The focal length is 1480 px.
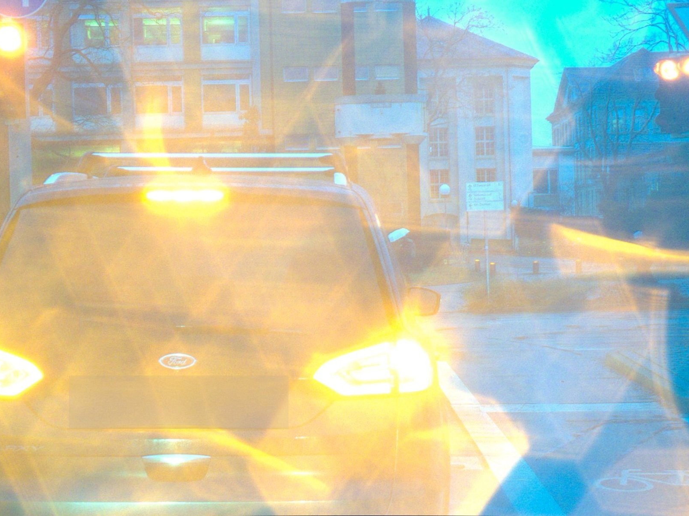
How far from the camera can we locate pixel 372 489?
186 inches

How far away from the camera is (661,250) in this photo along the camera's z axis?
41.2 feet

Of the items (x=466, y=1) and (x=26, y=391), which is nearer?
(x=26, y=391)

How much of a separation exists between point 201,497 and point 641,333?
835cm

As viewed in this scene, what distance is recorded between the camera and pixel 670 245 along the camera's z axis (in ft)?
41.2

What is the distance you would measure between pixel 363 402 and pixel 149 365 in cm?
70

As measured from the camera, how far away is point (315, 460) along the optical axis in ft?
15.5

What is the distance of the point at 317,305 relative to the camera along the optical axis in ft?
15.6

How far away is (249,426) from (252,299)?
0.41 metres

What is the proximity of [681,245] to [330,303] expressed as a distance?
8230 mm

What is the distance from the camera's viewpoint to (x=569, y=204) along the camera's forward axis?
41.5 feet

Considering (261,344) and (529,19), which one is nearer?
(261,344)

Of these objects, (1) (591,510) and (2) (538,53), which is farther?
(2) (538,53)

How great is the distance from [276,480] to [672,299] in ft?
27.3

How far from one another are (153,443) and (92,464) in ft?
0.66

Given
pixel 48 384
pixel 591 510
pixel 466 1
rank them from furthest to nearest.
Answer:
pixel 466 1 > pixel 591 510 > pixel 48 384

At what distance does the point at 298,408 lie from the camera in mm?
4734

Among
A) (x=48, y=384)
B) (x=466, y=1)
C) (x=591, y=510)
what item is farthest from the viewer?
(x=466, y=1)

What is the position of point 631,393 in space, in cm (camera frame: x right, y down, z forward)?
(243, 114, 1248)

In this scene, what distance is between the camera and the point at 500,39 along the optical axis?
623 inches

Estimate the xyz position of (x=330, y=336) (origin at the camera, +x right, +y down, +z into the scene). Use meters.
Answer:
(-0.05, 0.25, 4.78)

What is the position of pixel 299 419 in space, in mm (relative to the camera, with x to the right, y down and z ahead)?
(-147, 521, 4785)

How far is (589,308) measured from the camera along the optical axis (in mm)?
12689
